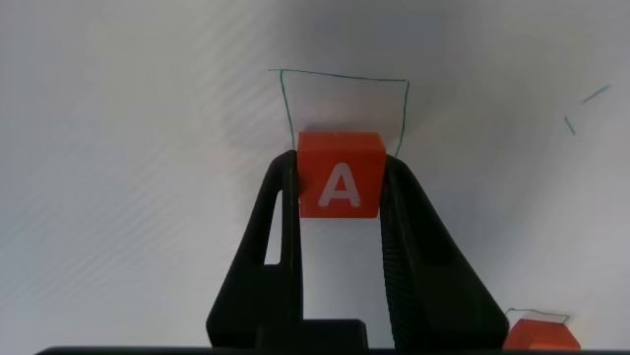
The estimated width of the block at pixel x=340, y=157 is twenty-nine millimetres.
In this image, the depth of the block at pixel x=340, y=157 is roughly one hundred five millimetres.
